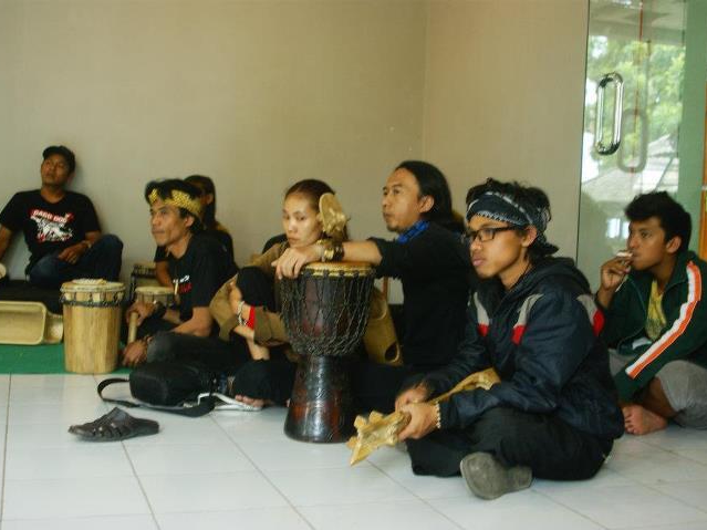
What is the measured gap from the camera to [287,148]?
24.8ft

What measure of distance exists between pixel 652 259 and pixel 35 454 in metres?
2.48

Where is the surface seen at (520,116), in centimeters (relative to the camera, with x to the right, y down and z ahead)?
(106, -94, 606)

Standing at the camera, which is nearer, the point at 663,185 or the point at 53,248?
the point at 663,185

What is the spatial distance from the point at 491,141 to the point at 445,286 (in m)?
2.93

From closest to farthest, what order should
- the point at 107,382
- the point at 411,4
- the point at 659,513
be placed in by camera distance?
1. the point at 659,513
2. the point at 107,382
3. the point at 411,4

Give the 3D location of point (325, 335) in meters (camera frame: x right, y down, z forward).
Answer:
(-0.10, 0.25, 3.38)

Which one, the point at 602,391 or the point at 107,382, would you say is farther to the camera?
the point at 107,382

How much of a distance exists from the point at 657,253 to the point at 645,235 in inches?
3.6

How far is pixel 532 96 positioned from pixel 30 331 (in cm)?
338

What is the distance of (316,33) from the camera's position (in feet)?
24.9

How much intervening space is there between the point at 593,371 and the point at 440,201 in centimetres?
109

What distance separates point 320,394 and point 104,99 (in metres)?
4.40

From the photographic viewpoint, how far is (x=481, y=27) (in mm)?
6663

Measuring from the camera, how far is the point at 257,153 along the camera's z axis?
7.45 m

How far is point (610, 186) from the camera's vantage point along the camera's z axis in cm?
494

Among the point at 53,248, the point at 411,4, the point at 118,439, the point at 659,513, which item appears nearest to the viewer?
the point at 659,513

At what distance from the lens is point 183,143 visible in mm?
7283

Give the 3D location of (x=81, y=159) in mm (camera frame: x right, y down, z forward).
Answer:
(-2002, -773, 7060)

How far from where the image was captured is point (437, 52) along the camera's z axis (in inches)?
300

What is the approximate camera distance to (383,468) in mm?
3057

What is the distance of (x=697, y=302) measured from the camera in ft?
12.2

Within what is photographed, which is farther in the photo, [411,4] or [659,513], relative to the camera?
[411,4]
